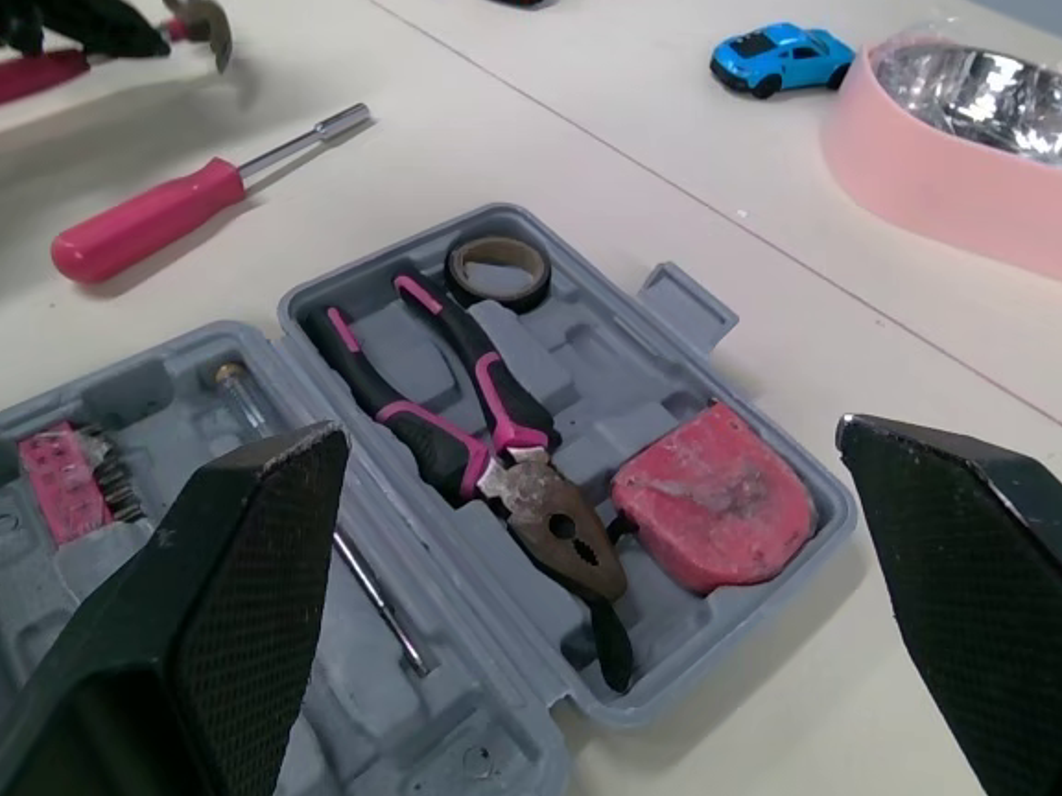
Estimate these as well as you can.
Is the tape roll @ x=480, y=262 too wide to fit between gripper fingers that open to 61 mm? no
Look at the tool case @ x=460, y=743. Is the tape roll @ x=480, y=262 farther from the camera than that, or closer? farther
